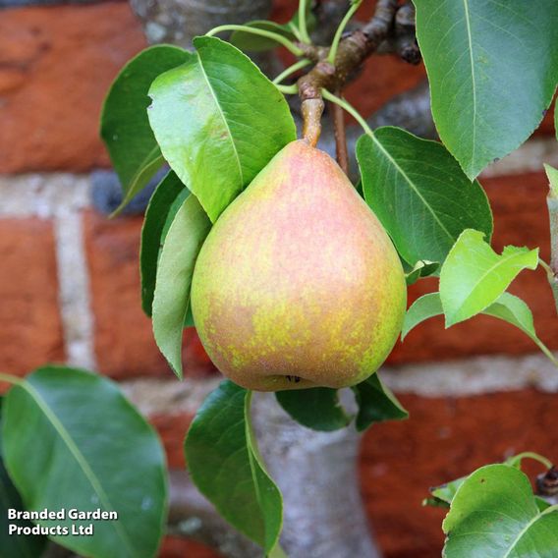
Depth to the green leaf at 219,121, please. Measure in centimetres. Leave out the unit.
47.0

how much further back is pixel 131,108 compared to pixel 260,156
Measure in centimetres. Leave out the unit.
9.7

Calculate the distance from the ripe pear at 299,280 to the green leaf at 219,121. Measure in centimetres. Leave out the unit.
7.5

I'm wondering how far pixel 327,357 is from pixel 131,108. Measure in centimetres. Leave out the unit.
18.8

